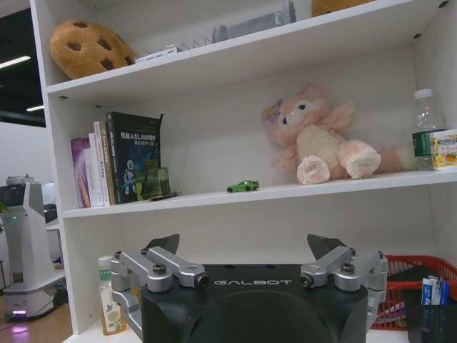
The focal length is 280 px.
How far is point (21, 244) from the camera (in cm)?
261.4
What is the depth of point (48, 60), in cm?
78.3
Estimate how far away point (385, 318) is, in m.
0.622
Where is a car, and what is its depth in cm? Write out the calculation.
Position in the image: (242, 186)
Endpoints: (227, 188), (259, 184)
Span in pixels = √((259 - 227)² + (188 - 184)²) = 32 px
Physical span ≈ 7.9 cm
Depth = focal length × physical span / span in pixels = 280 × 7.9 / 32 = 69.1 cm
